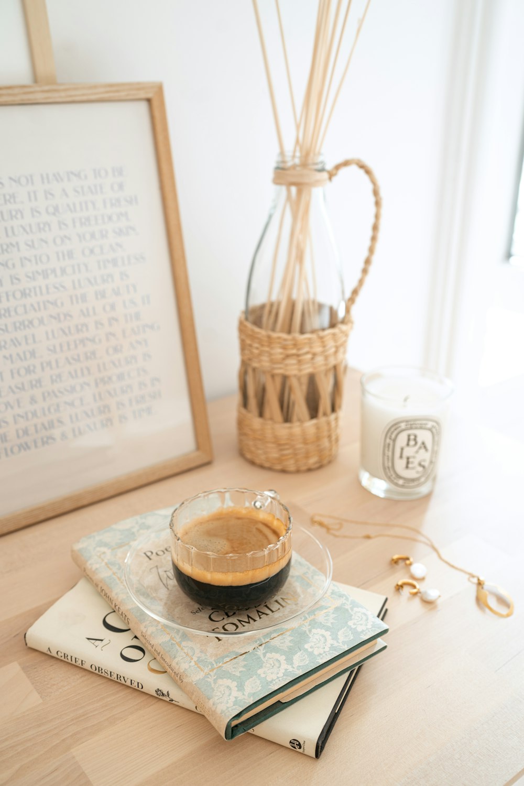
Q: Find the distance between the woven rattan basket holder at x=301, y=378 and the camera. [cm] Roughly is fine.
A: The camera is 90cm from the woven rattan basket holder at x=301, y=378.
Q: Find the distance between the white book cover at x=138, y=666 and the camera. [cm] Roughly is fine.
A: The camera is 70cm from the white book cover at x=138, y=666.
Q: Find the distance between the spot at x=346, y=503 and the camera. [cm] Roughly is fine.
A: The camera is 89cm from the spot at x=346, y=503.
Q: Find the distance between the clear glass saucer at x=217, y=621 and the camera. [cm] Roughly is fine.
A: The camera is 71cm from the clear glass saucer at x=217, y=621.
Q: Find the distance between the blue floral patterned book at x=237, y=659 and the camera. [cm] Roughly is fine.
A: The camera is 68cm from the blue floral patterned book at x=237, y=659.
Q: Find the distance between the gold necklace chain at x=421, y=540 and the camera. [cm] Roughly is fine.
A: The camera is 84cm from the gold necklace chain at x=421, y=540.
